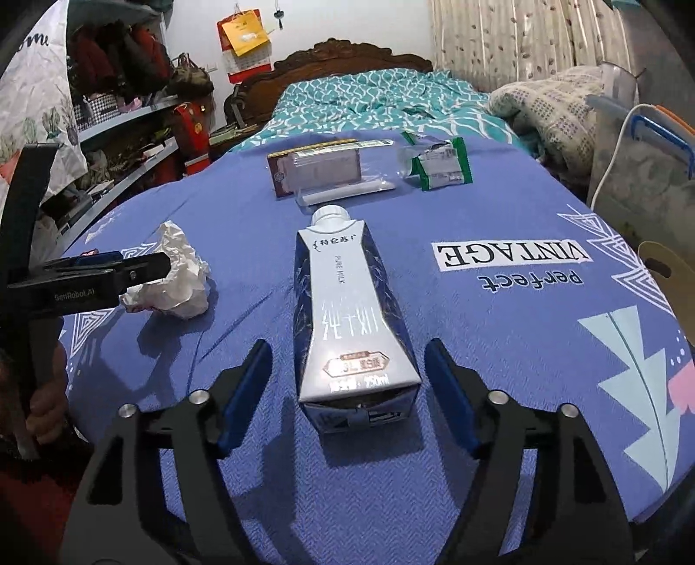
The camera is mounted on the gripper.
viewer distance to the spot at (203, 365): 15.4 cm
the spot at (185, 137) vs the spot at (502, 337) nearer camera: the spot at (502, 337)
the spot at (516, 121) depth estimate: 57.0 cm
